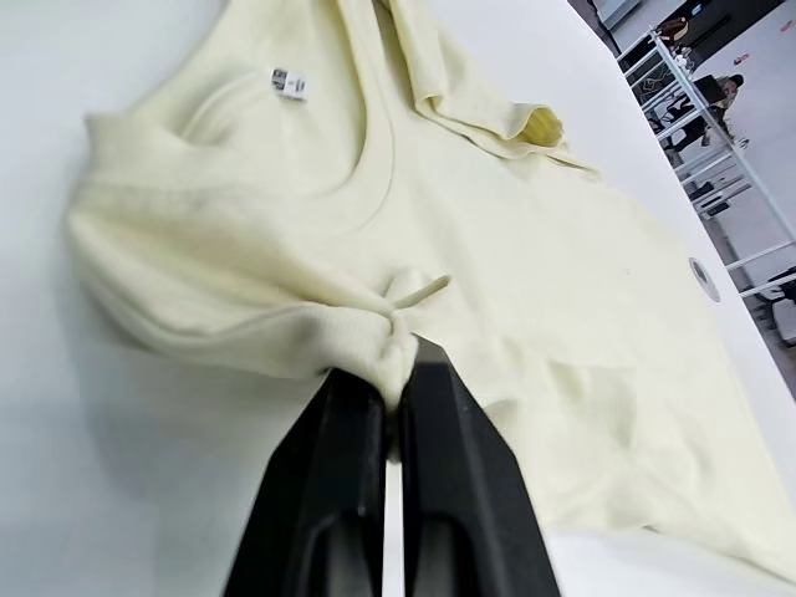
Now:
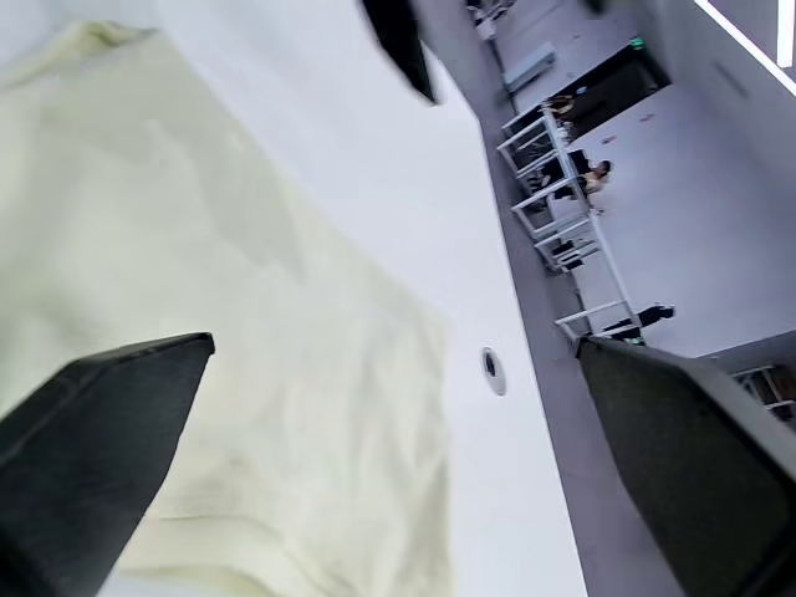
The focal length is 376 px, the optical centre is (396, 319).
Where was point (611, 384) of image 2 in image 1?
on the gripper
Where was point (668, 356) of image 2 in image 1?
on the gripper
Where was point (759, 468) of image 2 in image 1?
on the gripper
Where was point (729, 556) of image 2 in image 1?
on the gripper
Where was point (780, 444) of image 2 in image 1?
on the gripper
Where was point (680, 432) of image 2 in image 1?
on the gripper
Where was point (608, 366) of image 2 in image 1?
on the gripper
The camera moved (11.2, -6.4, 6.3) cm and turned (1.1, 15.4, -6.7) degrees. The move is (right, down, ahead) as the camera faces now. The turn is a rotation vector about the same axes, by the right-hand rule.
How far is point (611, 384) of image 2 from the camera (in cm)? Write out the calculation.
Match in image 1: it moves with the camera, so can't triangulate
Estimated depth ~ 8.4 cm
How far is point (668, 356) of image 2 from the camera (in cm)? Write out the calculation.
Match in image 1: it moves with the camera, so can't triangulate
Estimated depth ~ 6.9 cm
